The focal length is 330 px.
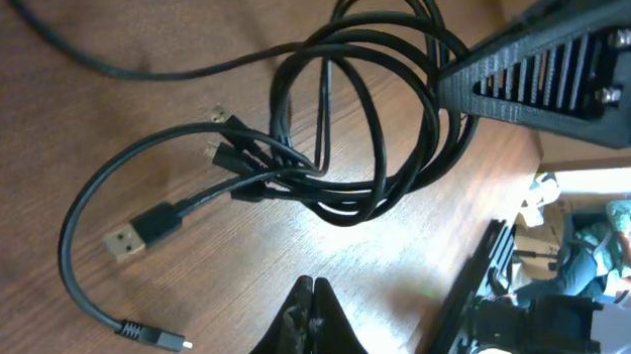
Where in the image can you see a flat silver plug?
(122, 243)

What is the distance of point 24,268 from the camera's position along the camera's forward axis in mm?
188

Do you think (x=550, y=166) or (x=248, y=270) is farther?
(x=550, y=166)

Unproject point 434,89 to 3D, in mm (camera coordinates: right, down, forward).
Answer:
(53, -39, 146)

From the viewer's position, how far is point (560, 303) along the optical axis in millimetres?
383

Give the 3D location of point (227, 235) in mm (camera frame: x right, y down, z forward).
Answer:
(-72, 48, 268)

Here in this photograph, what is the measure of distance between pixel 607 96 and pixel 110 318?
28.5 centimetres

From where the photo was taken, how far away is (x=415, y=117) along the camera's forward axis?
1.492ft

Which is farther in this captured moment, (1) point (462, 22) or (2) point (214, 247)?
(1) point (462, 22)

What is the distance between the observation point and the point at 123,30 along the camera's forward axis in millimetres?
231

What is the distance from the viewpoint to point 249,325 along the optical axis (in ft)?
0.90

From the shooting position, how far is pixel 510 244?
584 millimetres

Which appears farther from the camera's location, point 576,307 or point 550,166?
point 550,166

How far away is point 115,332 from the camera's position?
0.695 ft

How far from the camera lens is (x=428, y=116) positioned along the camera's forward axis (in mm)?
151

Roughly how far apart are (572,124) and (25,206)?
0.28 metres

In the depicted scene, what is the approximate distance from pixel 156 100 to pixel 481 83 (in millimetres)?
215

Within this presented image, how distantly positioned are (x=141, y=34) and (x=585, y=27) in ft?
0.85
